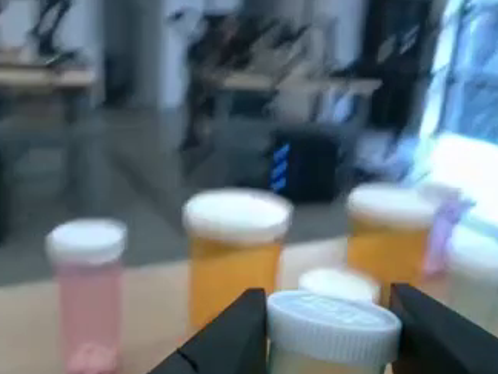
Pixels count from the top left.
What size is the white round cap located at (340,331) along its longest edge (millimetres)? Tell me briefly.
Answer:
The estimated length of the white round cap located at (340,331) is 25 mm.
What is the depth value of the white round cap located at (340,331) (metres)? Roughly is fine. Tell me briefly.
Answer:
The camera is separated from the white round cap located at (340,331) by 0.09 m.
